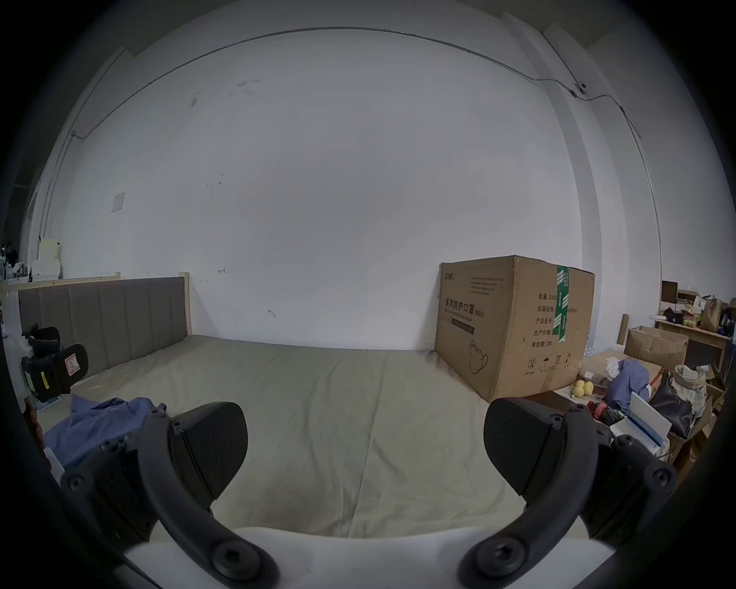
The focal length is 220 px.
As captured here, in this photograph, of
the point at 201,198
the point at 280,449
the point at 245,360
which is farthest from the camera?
the point at 201,198

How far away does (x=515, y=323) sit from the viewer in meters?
0.585

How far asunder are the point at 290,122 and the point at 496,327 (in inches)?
60.51

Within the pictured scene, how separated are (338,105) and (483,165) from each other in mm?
1007

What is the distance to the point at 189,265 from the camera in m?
1.052

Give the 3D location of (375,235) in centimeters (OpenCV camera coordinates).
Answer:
(3.8, -31.8, 113.1)

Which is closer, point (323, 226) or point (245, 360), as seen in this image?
point (245, 360)

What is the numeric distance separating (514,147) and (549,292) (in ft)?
4.228

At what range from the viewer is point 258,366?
797mm

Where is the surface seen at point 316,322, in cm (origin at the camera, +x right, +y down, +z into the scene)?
(-28.2, 14.7, 114.8)

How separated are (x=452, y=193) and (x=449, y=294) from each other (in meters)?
0.606

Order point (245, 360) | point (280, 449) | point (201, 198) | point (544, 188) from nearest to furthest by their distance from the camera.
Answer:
point (280, 449)
point (245, 360)
point (201, 198)
point (544, 188)

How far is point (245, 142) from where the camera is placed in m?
1.009

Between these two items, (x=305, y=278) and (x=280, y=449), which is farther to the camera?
(x=305, y=278)

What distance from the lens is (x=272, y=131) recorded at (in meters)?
1.017

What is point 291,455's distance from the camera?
0.373 m

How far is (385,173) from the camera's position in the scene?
1100mm

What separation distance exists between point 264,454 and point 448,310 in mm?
979

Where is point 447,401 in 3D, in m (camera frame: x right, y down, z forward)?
(0.264, 0.354, 0.638)

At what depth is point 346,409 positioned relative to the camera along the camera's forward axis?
582 mm

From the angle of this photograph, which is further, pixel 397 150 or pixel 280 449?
pixel 397 150

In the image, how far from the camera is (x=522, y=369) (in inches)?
23.65

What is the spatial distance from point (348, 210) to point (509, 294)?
0.876 meters
